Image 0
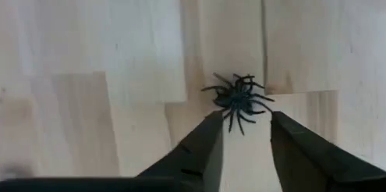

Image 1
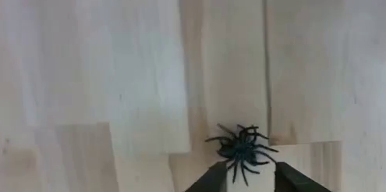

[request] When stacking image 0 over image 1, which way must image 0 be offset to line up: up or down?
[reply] down
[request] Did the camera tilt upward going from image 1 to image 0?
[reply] no
